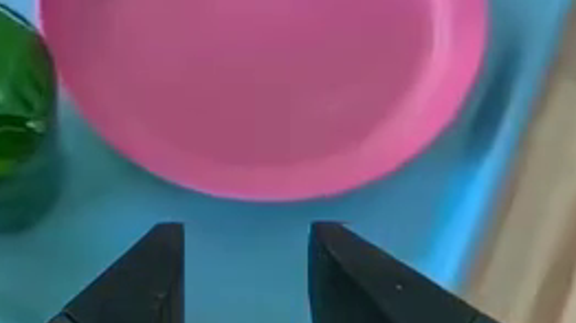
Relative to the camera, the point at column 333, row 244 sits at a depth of 10.0 cm.
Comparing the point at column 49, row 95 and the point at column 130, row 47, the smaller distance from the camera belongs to the point at column 49, row 95.
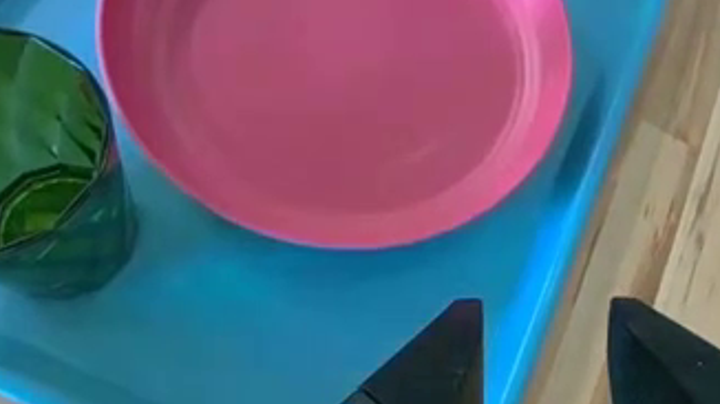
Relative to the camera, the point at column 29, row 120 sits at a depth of 33.7 cm.
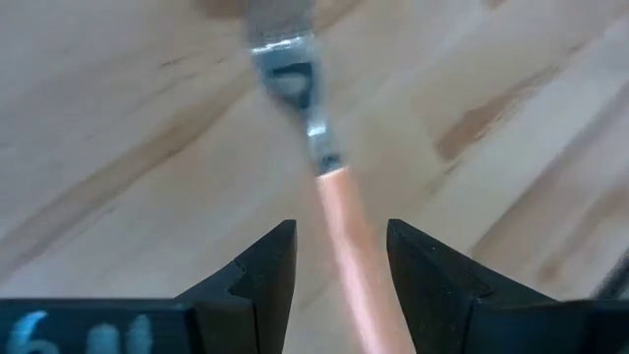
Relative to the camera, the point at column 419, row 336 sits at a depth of 8.2 cm.
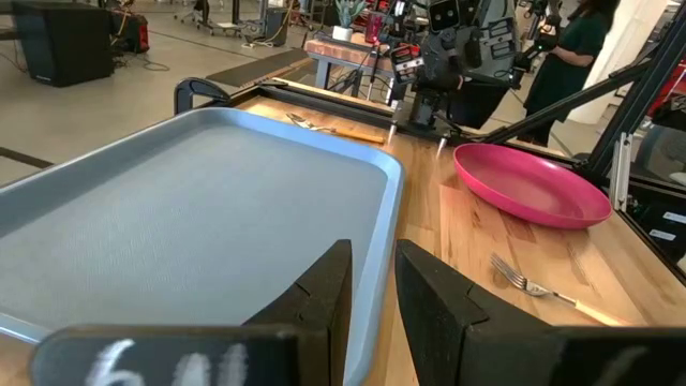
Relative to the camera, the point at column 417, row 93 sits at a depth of 72.6 cm.
